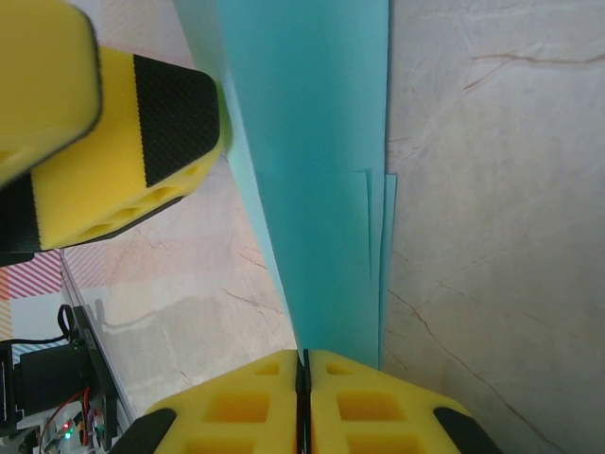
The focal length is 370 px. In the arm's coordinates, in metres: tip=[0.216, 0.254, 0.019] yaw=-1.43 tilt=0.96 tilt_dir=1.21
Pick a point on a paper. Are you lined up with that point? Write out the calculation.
Paper: at (312, 142)
Going straight down, the gripper lands at: (338, 356)
Error right in the picture ≈ 0.001 m
Error up in the picture ≈ 0.055 m
Picture right, in the arm's axes = (cos(yaw), sin(yaw)) = (cos(-1.43), sin(-1.43)) = (0.140, -0.990)
Picture up, in the arm's axes = (-sin(yaw), cos(yaw)) = (0.990, 0.140)
Move = error right × picture right + error up × picture up = 0.001 × (0.140, -0.990) + 0.055 × (0.990, 0.140) = (0.055, 0.007) m
Target = tip + move = (0.216, 0.254) + (0.055, 0.007) = (0.271, 0.261) m
Distance to move = √(0.055² + 0.007²) = 0.055 m
Lined up (within 0.02 m)? 0.055 ≥ 0.02, so no
